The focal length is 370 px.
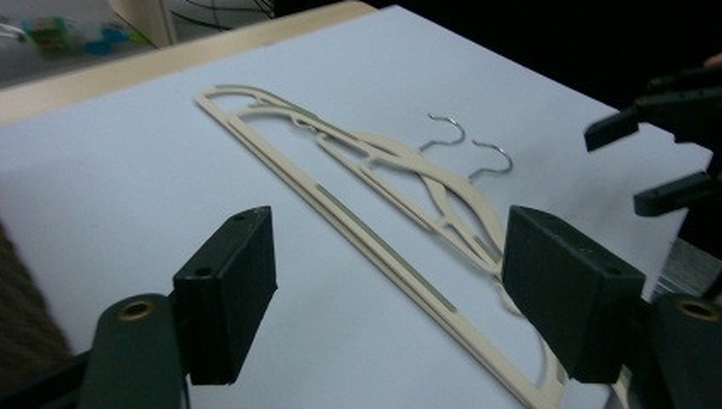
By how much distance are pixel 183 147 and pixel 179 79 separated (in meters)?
0.12

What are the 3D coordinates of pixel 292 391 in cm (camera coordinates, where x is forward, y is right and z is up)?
(21.9, -4.1, -11.1)

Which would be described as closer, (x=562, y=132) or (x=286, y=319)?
(x=286, y=319)

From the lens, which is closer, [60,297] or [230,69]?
[60,297]

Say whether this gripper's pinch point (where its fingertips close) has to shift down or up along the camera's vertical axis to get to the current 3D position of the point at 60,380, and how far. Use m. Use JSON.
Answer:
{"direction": "down", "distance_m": 0.020}

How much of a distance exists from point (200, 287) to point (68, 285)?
24.4 centimetres

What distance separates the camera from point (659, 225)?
1.174 ft

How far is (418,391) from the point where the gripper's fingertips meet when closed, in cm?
16.0

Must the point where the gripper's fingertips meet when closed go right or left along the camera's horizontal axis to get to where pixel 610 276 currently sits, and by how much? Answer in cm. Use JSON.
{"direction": "right", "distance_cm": 3.5}

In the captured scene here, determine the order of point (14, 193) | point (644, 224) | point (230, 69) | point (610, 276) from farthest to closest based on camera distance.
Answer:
point (230, 69)
point (644, 224)
point (14, 193)
point (610, 276)

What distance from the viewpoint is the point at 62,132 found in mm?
335

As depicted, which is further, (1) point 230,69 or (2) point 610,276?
(1) point 230,69

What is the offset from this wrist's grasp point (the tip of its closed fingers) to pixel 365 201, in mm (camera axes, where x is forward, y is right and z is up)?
(214, -6, 10)

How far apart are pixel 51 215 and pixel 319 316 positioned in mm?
217

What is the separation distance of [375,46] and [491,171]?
0.27 metres

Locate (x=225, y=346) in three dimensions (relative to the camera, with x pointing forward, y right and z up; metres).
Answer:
(0.070, -0.026, -0.027)

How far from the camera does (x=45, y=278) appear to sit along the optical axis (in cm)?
24.4

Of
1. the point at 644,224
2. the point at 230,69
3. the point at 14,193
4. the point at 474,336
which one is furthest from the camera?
the point at 230,69

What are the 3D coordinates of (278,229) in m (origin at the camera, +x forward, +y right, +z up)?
(0.295, -0.066, -0.020)

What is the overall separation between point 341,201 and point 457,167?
0.13 metres

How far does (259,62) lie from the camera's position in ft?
1.50

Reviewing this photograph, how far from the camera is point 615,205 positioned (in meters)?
0.37

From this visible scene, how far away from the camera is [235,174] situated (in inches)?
12.92

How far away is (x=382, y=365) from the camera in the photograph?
0.774 ft

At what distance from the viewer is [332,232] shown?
0.983 ft

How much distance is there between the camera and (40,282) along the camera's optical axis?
0.794 ft

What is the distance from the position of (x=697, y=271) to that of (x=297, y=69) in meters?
1.36
